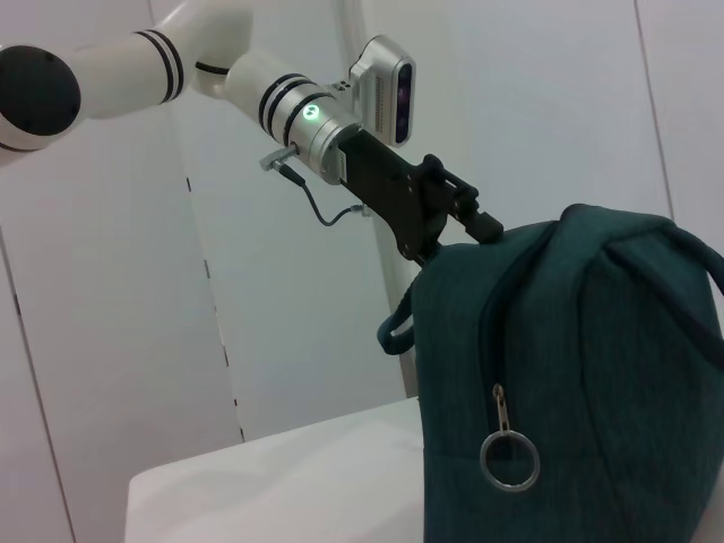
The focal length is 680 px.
I want to know how far the point at <361, 162> is from the camera. Answer in cm. Just the number.
50.3
How far does the camera sit from the point at <361, 441> in cm? Just the number.
74.8
How far from the camera would you say the point at <134, 403> is in cm? Just the number.
139.7
Give me the depth of the point at <574, 52>. Answer in cm. Just the number.
73.4
Which one is less deep in the scene, the point at <223, 506> or the point at <154, 350>?
point at <223, 506>
From this vantage point, how far off is the point at <307, 212> in cm? Just the number.
135.6
